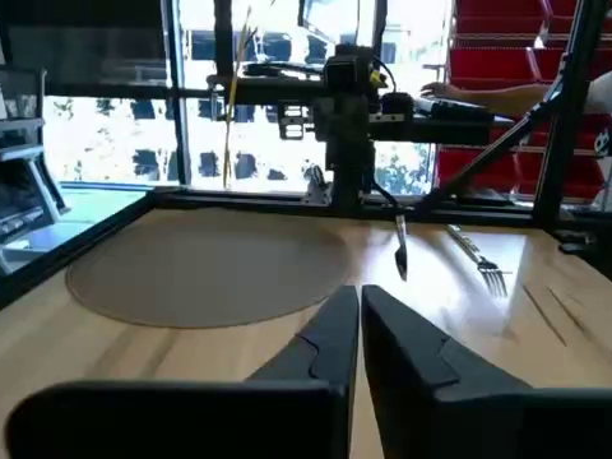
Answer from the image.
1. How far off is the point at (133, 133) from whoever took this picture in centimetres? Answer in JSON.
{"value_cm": 297.2}
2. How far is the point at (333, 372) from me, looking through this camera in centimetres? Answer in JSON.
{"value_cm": 6.1}
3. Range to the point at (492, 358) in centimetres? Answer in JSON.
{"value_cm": 37.8}
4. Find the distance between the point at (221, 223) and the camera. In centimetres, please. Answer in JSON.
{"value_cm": 68.1}
